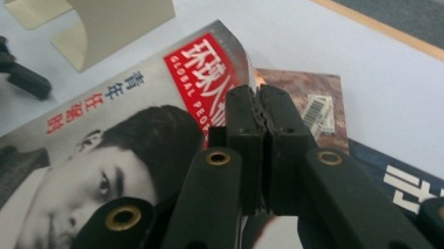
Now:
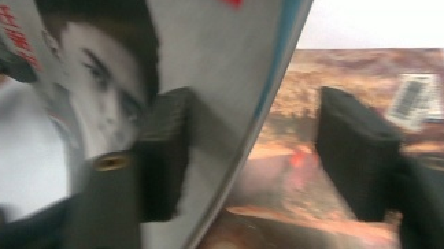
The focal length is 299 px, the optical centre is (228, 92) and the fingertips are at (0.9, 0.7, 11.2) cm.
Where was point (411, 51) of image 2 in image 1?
[317, 76]
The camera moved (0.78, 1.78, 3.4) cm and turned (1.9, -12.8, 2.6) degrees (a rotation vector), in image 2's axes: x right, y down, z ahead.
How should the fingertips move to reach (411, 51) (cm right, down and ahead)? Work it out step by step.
In image 1: (317, 76)
Lens distortion: small
With the camera's turn undone = (317, 76) rotated by (-1.9, 12.8, -2.6) degrees = (395, 79)
Shift in y = 79 − 51 = 28 px
Pixels from centre = 79 − 92 = -13 px
Depth = (focal length × move down − pixels from centre × move ahead) ÷ shift = (299 × 1.78 − (-13) × 3.4) ÷ 28 = (532.22 − (-44.2)) ÷ 28 = 576.42 ÷ 28 = 20.6 cm
Right of the camera ≈ 12.8 cm
Down from the camera ≈ -2.9 cm
Offset = (right, down, depth) − fingertips = (12.8, -2.9, 20.6) − (0.9, 0.7, 11.2) = (11.9, -3.6, 9.4) cm
Between the fingers? no
